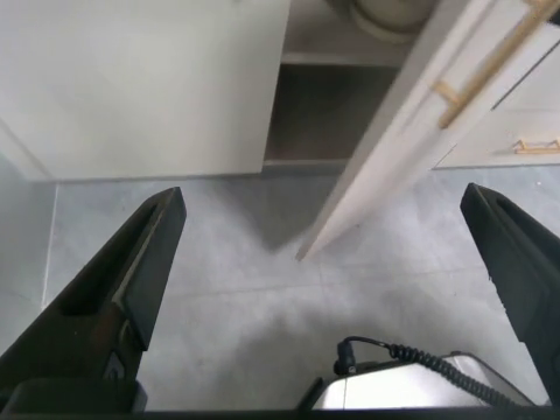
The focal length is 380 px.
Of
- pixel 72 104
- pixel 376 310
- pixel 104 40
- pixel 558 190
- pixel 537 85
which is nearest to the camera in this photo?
pixel 104 40

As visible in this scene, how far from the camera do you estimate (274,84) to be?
1.750 ft

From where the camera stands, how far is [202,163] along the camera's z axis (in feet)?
2.276

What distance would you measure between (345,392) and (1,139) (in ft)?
1.976

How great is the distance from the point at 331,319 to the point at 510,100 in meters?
0.543

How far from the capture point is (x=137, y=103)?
0.523m

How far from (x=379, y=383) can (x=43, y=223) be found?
2.149 ft

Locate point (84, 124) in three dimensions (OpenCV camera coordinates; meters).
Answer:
(-0.276, -0.121, 0.547)

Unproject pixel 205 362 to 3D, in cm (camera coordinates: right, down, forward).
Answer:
(-14.3, 29.4, 73.5)

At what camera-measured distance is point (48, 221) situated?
2.434ft

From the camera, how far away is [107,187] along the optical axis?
0.815m

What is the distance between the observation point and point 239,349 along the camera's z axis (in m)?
0.752

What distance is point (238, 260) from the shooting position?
81.3 centimetres

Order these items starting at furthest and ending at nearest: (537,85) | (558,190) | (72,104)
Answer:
(558,190) > (537,85) > (72,104)

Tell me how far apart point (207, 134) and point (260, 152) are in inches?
4.46

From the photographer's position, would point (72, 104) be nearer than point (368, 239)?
Yes

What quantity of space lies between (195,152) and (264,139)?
11.9 cm

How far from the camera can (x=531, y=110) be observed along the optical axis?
2.313 ft

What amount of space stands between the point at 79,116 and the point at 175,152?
6.08 inches

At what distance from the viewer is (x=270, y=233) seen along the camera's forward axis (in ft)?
2.768

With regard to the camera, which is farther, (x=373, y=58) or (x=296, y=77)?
(x=296, y=77)

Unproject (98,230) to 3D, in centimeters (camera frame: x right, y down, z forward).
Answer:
(-36.8, 4.2, 78.5)

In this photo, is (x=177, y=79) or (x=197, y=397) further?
(x=197, y=397)
